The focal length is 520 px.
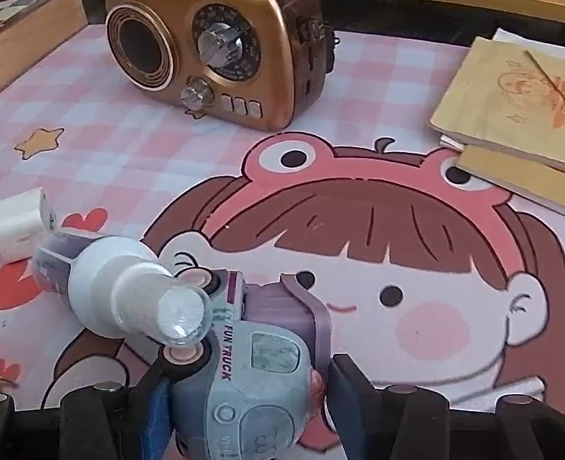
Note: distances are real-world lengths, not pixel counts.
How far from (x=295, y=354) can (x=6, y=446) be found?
0.224ft

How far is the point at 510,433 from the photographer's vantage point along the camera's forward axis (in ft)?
0.246

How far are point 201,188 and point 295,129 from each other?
6.7 centimetres

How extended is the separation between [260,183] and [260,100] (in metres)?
0.046

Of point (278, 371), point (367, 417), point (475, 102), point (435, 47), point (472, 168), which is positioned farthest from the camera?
point (435, 47)

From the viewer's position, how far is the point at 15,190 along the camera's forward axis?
0.924ft

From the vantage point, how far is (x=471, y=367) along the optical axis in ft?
0.595

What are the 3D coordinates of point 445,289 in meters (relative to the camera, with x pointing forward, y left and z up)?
(0.208, -0.067, -0.024)

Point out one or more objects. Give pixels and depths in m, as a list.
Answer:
- spray bottle [124, 297]: 0.121 m
- grey-blue toy truck [254, 393]: 0.112 m
- white charger plug [21, 219]: 0.226 m

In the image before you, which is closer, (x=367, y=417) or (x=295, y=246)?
(x=367, y=417)

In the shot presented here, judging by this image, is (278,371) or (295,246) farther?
(295,246)

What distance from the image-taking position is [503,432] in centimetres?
7.7

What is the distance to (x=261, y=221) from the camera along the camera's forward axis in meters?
0.244

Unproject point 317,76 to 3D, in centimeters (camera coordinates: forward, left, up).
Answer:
(28.0, -2.0, 8.4)

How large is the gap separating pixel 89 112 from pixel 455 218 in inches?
9.57

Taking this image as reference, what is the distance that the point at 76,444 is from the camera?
2.81 inches

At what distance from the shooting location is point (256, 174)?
10.64 inches

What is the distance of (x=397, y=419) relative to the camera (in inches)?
3.63
